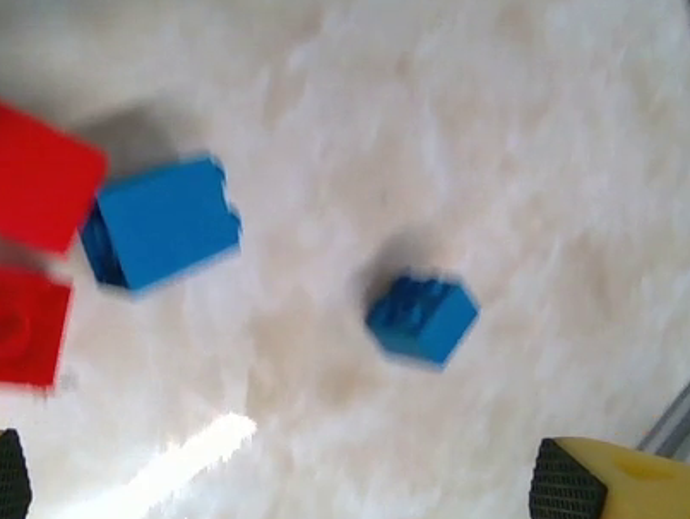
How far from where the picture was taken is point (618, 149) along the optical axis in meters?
0.395

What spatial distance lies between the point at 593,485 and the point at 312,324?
0.619 feet

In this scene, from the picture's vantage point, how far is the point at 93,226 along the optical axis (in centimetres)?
19.5

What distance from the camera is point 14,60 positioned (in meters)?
0.194

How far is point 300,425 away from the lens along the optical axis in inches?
10.42

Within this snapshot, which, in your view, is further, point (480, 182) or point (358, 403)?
point (480, 182)

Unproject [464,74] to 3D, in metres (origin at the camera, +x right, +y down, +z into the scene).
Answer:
(0.055, -0.086, 0.317)

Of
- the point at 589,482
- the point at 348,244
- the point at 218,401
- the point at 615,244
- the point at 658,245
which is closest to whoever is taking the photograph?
the point at 589,482

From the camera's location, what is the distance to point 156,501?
0.229 m

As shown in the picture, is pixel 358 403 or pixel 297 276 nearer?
pixel 297 276

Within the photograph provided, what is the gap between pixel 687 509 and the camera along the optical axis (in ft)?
0.245

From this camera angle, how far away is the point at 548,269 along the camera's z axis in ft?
1.175

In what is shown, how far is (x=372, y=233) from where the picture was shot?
285 millimetres

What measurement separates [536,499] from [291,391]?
6.70 inches

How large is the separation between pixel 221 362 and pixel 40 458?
6.8cm

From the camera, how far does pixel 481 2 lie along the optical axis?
12.71 inches

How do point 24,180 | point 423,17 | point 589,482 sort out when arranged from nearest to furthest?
point 589,482, point 24,180, point 423,17

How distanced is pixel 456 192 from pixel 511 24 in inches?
3.67

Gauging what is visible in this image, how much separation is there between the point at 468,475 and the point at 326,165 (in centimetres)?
16.1

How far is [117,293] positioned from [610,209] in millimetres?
285

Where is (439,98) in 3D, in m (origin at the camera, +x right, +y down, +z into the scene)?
(0.042, -0.073, 0.306)

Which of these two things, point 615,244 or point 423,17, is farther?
point 615,244

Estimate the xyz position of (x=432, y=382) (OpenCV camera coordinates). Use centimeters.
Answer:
(3.8, 5.4, 30.9)
